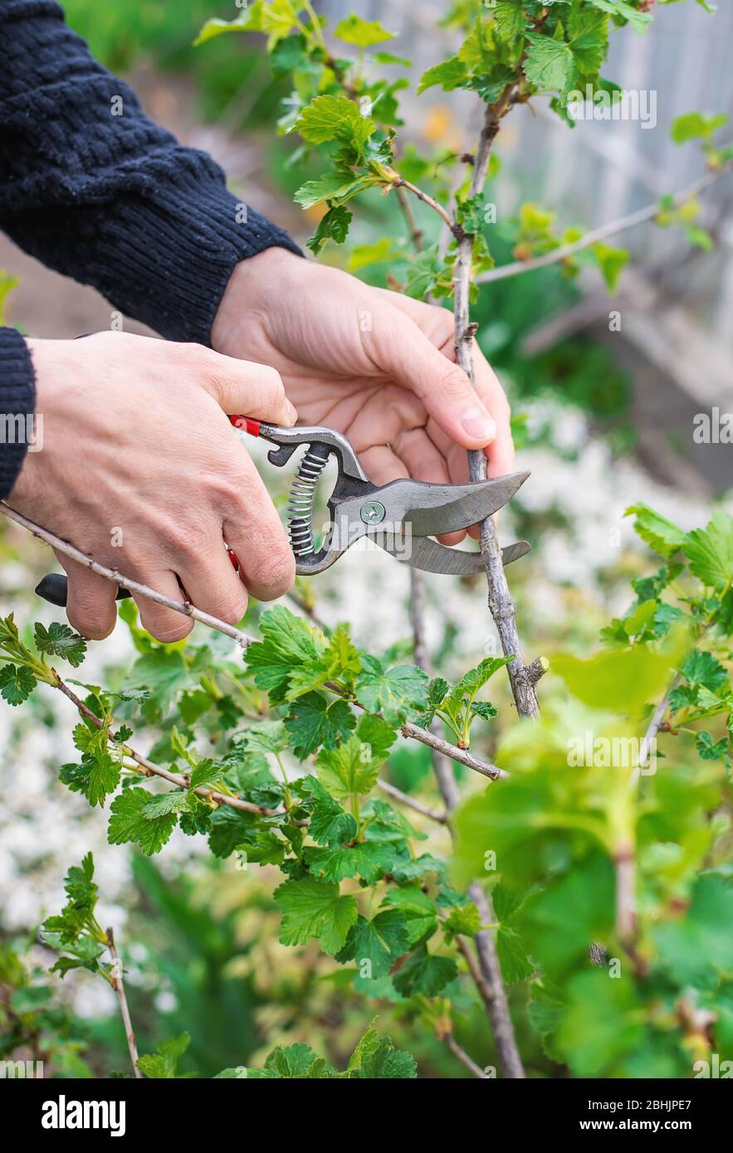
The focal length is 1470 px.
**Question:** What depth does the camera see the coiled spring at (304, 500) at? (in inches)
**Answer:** About 22.6in from the camera.

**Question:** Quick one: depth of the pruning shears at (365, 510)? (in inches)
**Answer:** Its depth is about 22.3in.

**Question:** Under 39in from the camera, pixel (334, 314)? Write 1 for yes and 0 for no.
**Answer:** 1

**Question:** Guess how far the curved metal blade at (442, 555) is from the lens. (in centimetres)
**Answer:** Somewhere near 58.1cm.

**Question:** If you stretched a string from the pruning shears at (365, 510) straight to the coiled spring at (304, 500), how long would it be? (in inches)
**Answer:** My estimate is 1.0in.

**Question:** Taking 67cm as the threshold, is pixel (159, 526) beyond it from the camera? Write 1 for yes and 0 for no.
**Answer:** 0

